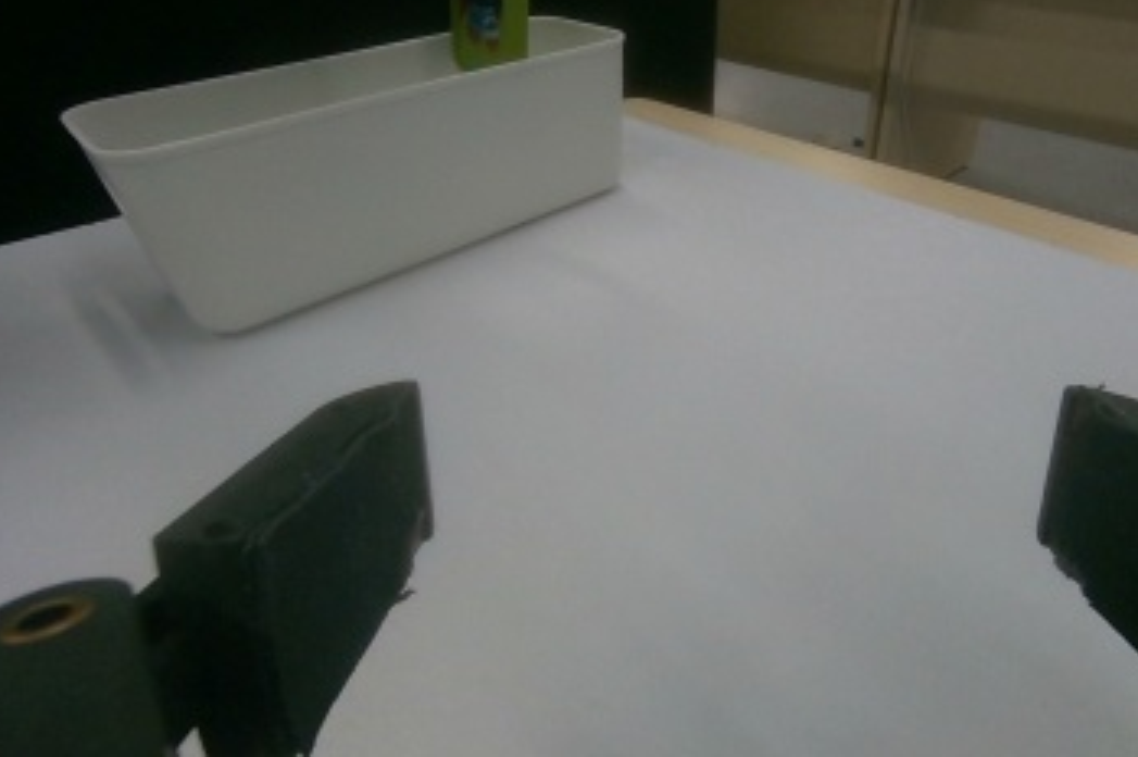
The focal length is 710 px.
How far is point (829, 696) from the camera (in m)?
0.194
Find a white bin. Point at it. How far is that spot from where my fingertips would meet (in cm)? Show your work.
Where the fingertips would meet: at (724, 405), depth ≈ 11.2 cm
White bin: at (301, 177), depth ≈ 32.4 cm
Ahead = object depth - fingertip depth = 32.4 - 11.2 = 21.2 cm
Right of the fingertips ≈ -17.7 cm
Down from the fingertips ≈ -9.2 cm
Total distance = √(ahead² + right² + down²) = √(21.2² + (-17.7)² + (-9.2)²) = 29.1 cm
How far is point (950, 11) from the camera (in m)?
1.589
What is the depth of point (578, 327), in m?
0.343
